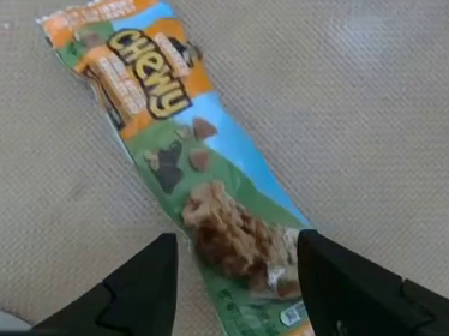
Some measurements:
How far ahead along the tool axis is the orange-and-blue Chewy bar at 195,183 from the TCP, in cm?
1.1 centimetres
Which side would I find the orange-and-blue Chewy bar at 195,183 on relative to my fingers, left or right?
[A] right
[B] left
[B]
